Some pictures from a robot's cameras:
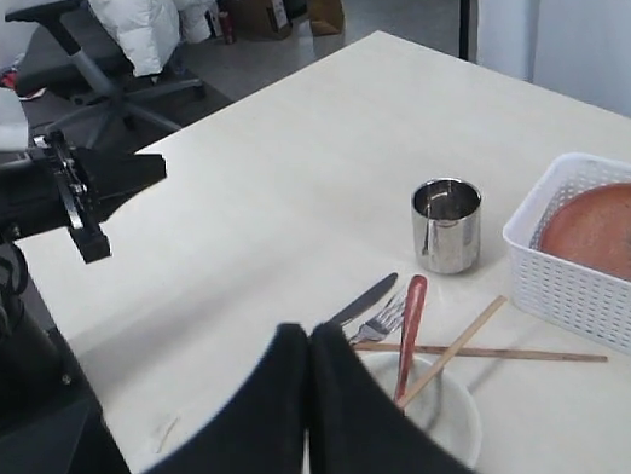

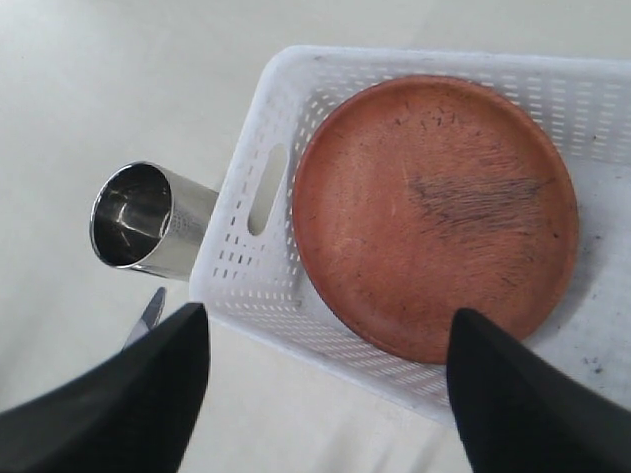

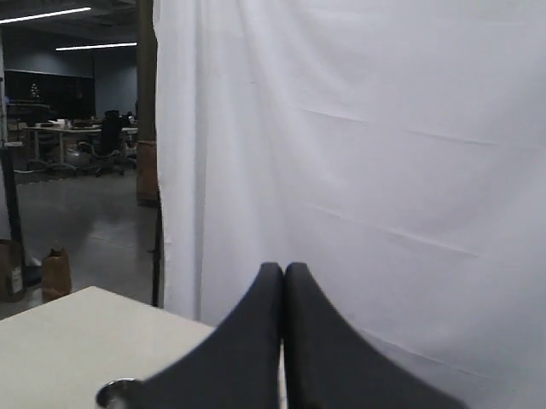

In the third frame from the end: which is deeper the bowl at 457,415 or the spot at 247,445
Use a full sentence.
Of the bowl at 457,415 and the spot at 247,445, the more distant from the viewpoint is the bowl at 457,415.
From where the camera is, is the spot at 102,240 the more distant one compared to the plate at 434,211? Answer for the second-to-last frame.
Yes
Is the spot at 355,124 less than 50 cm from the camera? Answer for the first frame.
No
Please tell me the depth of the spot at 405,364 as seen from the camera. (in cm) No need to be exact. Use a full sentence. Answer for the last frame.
Along the camera's viewing axis, the spot at 405,364 is 108 cm out.
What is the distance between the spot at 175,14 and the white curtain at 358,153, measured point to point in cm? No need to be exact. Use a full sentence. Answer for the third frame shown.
The estimated distance from the white curtain at 358,153 to the spot at 175,14 is 64 cm.
